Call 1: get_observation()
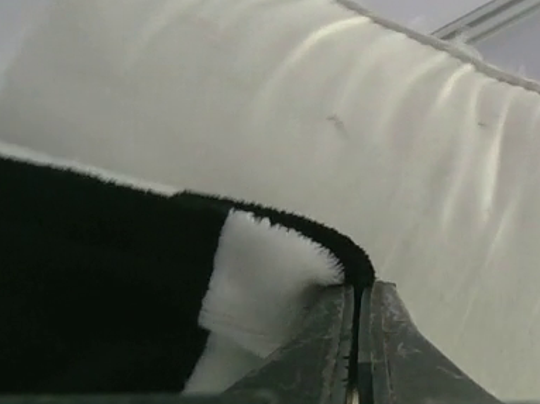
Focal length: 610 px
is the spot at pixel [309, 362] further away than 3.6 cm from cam Yes
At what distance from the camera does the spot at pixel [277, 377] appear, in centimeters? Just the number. 8.4
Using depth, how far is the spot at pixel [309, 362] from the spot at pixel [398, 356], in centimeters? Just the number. 1.3
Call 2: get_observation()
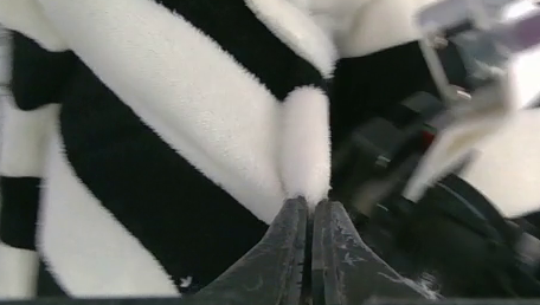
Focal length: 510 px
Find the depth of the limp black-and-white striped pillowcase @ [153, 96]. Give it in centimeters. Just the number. 18.0
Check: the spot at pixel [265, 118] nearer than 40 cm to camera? Yes
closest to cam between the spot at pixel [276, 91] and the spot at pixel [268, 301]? spot at pixel [268, 301]
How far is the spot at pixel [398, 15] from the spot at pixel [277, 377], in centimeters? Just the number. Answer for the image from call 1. 68.8
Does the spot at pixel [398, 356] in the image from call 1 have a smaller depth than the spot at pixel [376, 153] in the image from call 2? Yes
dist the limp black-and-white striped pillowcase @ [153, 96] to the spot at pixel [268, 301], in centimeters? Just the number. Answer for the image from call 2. 11.9
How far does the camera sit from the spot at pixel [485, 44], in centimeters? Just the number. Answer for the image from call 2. 14.7
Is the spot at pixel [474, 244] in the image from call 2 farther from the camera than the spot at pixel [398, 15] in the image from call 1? No
